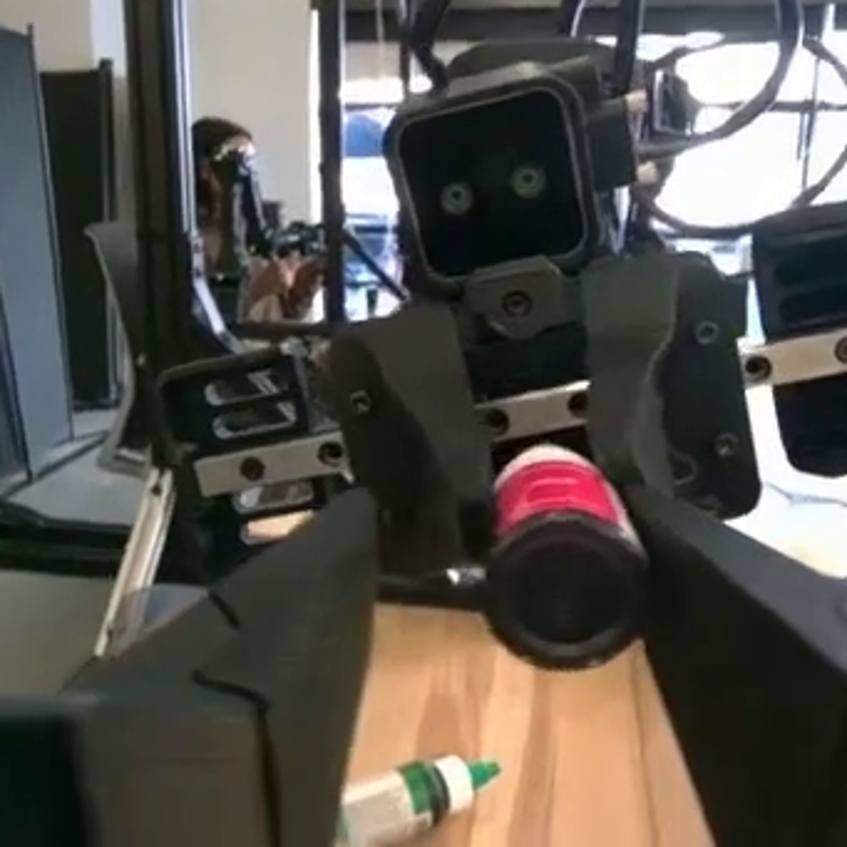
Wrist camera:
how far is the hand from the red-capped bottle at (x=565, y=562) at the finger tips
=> Roughly 2.2 centimetres.
